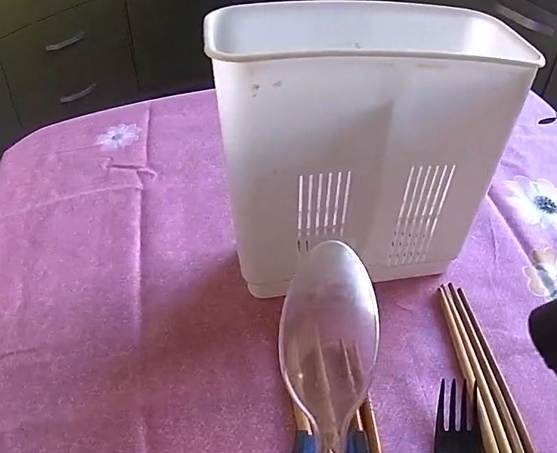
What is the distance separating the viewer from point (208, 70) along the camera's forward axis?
1864 millimetres

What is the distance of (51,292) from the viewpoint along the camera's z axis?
0.289m

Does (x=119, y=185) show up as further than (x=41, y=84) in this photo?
No

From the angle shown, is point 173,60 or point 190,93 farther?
point 173,60

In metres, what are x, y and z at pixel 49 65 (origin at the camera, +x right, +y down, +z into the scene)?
(-0.814, -0.613, 1.458)

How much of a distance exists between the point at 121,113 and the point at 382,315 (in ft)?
1.080

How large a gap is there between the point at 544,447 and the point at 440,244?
13.3 centimetres

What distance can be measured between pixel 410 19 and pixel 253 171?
113mm

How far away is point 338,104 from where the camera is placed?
0.182 meters

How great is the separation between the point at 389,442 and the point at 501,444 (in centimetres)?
6.1

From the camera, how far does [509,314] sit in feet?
0.872

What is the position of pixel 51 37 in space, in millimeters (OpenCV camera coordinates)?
(-787, -697, 1397)

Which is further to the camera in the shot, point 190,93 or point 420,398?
point 190,93

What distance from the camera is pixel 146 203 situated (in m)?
0.343

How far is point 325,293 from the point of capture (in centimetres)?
14.3

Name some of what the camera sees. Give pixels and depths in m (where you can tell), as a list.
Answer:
- white utensil caddy (370, 141): 0.198 m
- fork (457, 443): 0.207 m
- clear plastic spoon (330, 330)

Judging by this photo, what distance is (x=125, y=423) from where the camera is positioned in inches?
8.80

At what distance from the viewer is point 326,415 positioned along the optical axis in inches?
4.92
